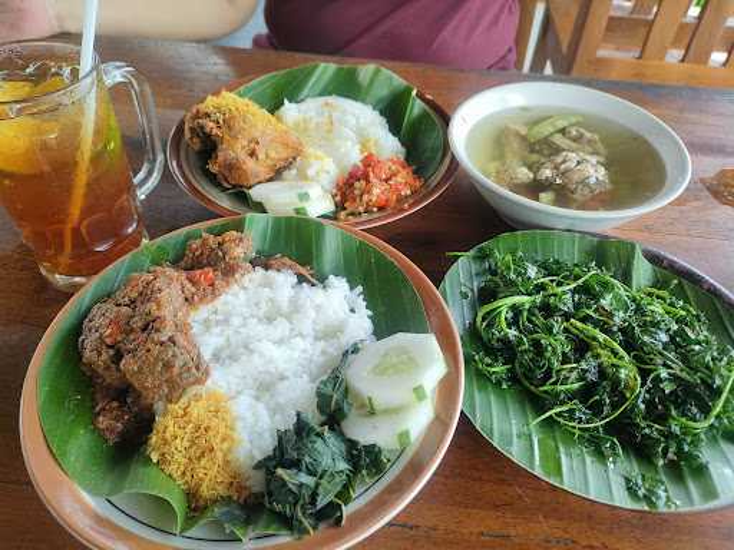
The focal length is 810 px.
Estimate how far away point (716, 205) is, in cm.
59.7
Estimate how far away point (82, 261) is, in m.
0.51
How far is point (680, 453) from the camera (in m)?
0.43
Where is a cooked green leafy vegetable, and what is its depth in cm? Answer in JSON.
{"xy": [316, 474], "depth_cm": 39.0}
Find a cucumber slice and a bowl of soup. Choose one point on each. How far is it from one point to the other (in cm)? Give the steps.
Cucumber slice: pixel (396, 371), depth ~ 41.5 cm
Bowl of soup: pixel (566, 156), depth ~ 59.7 cm
Difference across the image ~ 19.1 cm
Depth difference = 59.7 - 41.5 = 18.2 cm
Total distance = sqrt(difference across the image**2 + depth difference**2) = sqrt(19.1**2 + 18.2**2) = 26.4 cm
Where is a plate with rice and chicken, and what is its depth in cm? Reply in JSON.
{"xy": [314, 146], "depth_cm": 61.3}
